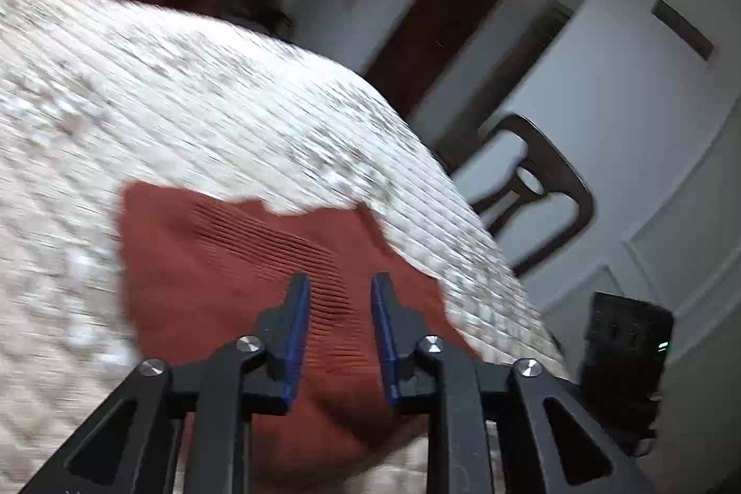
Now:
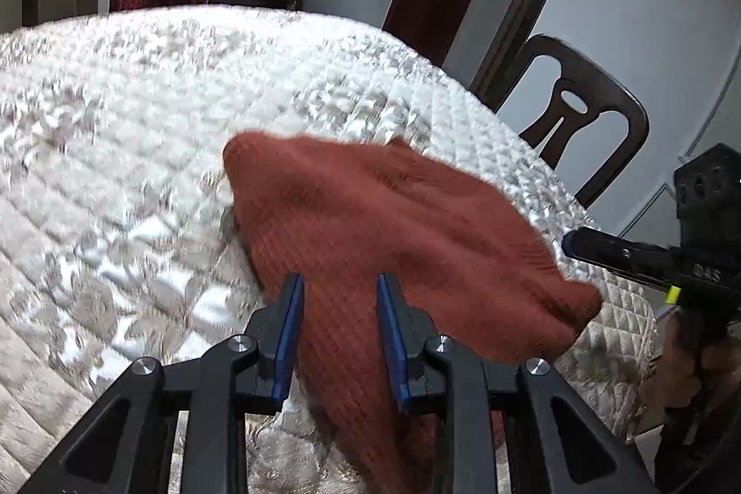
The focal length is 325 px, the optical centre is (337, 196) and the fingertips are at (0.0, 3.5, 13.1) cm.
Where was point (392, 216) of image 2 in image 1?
[347, 277]
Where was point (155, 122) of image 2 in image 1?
[163, 136]
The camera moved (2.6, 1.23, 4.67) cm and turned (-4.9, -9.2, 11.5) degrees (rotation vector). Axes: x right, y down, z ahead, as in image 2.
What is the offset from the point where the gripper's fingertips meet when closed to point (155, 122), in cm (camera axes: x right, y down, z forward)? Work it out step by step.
In image 1: (163, 136)
Lens distortion: significant, but it mostly cancels in the depth
Corrected for the turn = (163, 136) rotated by (4.9, 9.2, -11.5) degrees = (213, 141)
Disparity in x = 213 - 155 = 58 px
Pixels from centre = 213 - 337 = -124 px
Depth = (focal length * move right - pixels from centre * move ahead) / disparity = (325 * 2.6 - (-124) * 4.67) / 58 = (845 - (-579.08)) / 58 = 1424.08 / 58 = 24.6 cm
Right of the camera ≈ -15.9 cm
Down from the camera ≈ -6.5 cm
From the fingertips = (right, down, depth) - fingertips = (-15.9, -6.5, 24.6) - (0.0, 3.5, 13.1) = (-15.9, -10.0, 11.5) cm
Between the fingers? no
